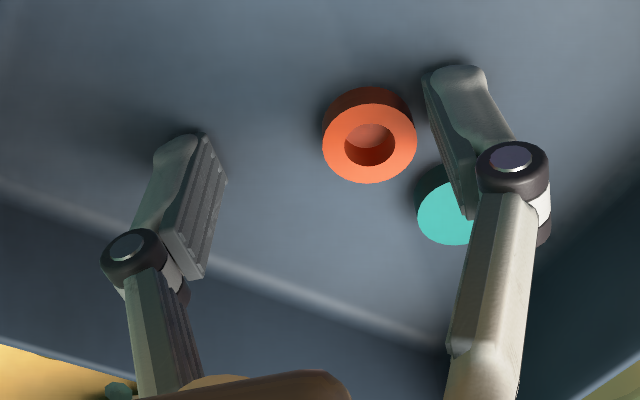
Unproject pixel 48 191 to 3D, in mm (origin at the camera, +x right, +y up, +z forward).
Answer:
(-72, 2, 152)

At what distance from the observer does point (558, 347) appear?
0.494 feet

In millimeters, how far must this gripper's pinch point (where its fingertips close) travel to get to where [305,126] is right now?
15

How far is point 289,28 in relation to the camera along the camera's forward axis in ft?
0.410

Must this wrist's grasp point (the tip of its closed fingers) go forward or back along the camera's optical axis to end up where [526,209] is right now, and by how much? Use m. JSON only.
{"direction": "back", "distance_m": 0.036}

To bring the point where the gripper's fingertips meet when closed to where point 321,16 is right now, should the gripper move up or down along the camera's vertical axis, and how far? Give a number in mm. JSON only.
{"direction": "up", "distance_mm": 30}

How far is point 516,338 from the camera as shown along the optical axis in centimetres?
7.7

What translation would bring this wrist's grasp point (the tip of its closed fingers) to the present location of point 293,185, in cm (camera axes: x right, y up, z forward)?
(-0.7, -0.5, 2.2)

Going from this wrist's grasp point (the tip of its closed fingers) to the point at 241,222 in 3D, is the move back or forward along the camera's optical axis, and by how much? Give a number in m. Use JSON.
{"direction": "forward", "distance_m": 0.030}

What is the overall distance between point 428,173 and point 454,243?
21 mm

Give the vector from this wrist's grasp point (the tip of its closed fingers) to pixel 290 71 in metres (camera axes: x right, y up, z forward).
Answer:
(-0.007, 0.020, 0.002)

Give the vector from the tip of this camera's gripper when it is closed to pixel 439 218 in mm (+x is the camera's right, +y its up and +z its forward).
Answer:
(31, -14, 18)

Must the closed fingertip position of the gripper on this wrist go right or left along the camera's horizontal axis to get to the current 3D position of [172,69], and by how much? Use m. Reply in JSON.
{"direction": "left", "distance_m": 0.033}

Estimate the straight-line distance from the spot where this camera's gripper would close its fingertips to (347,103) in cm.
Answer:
1.4

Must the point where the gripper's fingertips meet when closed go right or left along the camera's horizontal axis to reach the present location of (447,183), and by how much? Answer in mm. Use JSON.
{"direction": "right", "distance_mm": 31}

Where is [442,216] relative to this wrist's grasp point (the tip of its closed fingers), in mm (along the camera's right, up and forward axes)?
(32, -13, 18)

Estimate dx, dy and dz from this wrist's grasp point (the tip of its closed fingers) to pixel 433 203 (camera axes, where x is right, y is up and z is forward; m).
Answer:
(0.029, -0.010, 0.015)

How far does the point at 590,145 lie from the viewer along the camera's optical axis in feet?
0.475
